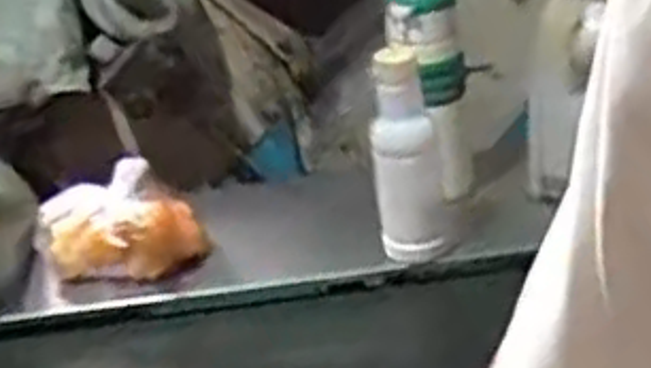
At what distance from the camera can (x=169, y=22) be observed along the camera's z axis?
1534 mm

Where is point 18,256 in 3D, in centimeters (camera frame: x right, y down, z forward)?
(-29.8, 7.0, 122.2)

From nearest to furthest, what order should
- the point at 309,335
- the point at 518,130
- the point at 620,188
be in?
the point at 620,188 < the point at 309,335 < the point at 518,130

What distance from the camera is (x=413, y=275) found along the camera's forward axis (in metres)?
1.174

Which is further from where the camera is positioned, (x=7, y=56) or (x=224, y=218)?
(x=7, y=56)

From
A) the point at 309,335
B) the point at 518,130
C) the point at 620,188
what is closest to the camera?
the point at 620,188

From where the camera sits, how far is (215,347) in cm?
112.4

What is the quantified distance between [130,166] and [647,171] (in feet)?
3.325

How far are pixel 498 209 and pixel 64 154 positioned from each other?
2.395 feet

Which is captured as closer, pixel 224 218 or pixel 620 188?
pixel 620 188

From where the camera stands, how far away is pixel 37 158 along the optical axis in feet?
5.433

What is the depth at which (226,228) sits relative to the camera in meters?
1.221

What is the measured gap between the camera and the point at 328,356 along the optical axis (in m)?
1.082

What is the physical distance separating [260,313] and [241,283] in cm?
4.8

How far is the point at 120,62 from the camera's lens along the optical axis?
1555 mm

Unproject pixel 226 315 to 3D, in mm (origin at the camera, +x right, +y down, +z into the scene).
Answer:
(-92, 123, 1162)

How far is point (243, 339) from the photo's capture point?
3.704ft

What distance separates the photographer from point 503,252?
45.73 inches

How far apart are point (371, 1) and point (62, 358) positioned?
0.665m

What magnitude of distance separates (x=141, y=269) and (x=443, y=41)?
1.188ft

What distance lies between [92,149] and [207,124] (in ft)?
0.754

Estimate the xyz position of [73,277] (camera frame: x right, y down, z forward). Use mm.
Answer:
(-240, 89, 1200)

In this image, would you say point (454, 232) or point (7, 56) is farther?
point (7, 56)
